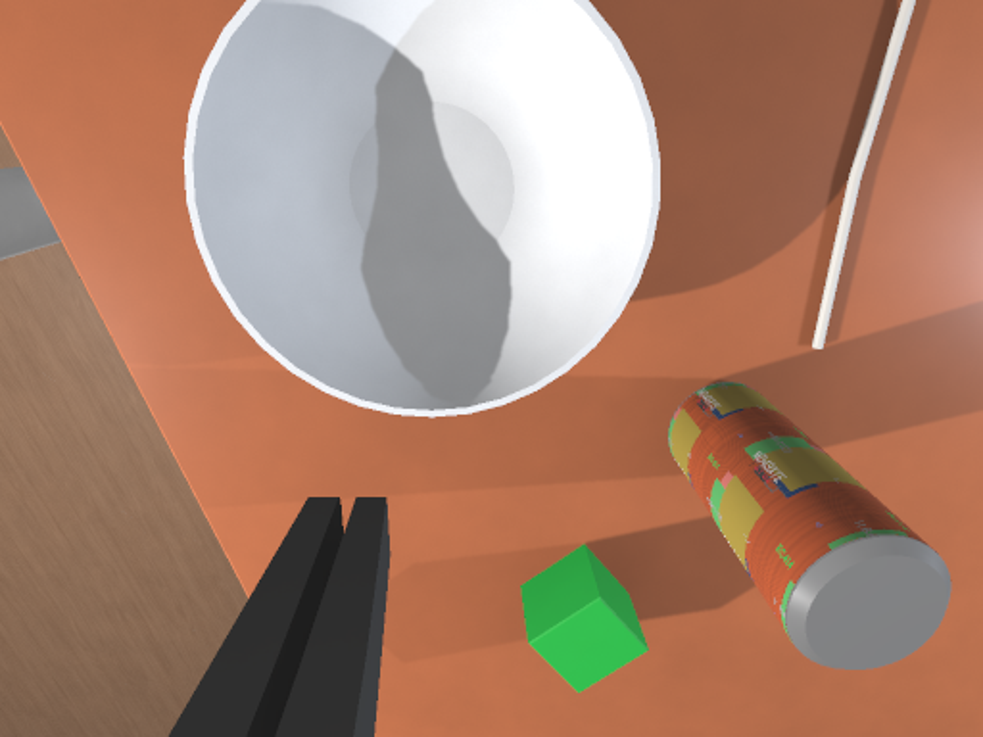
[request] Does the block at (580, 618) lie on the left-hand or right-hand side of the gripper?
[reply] Pretty sure it's right.
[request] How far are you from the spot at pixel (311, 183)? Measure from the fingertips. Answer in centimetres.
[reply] Around 18.3 cm to the spot at pixel (311, 183).
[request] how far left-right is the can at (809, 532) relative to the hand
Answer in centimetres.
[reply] 13.3 cm right, approximately.
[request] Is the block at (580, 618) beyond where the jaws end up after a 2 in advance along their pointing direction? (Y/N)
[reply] Y
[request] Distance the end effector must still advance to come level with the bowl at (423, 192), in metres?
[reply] That'd be 0.177 m.
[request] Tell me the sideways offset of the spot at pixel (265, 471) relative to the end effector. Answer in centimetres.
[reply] I'd say 8.1 cm left.
